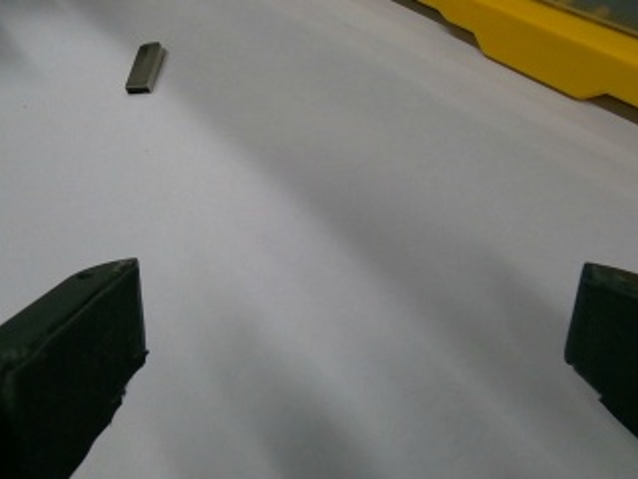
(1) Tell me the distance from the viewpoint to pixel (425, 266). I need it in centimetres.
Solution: It's roughly 14.8 cm from the lens.
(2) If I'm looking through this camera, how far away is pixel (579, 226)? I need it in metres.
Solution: Close to 0.151 m.
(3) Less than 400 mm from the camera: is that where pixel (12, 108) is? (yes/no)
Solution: yes
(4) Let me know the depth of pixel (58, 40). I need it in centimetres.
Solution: About 25.1 cm.
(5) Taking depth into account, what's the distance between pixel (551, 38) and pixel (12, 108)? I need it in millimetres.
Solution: Around 260 mm.
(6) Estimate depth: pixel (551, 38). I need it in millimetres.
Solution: Pixel (551, 38) sits about 184 mm away.
